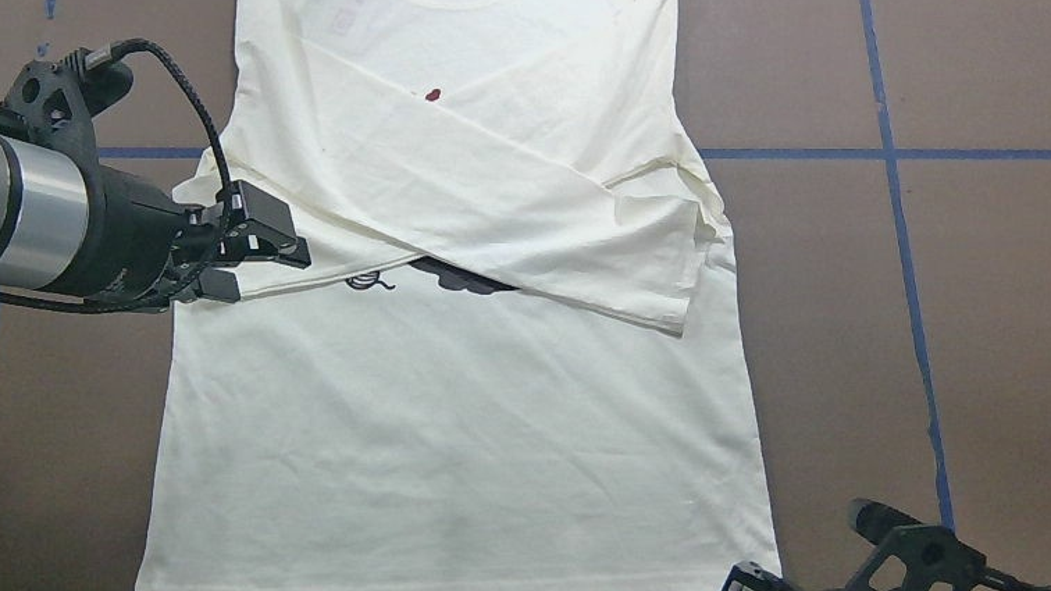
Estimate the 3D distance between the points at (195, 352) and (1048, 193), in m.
0.779
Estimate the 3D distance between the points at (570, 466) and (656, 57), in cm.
39.7
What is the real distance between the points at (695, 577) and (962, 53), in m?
0.567
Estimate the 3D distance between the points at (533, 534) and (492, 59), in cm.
44.4
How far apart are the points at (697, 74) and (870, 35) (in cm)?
17.7
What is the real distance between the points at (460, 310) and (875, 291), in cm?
36.5
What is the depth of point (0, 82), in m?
0.928
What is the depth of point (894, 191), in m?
0.892
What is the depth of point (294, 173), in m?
0.872
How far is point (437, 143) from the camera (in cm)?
89.3
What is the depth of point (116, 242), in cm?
51.6
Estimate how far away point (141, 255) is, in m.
0.533
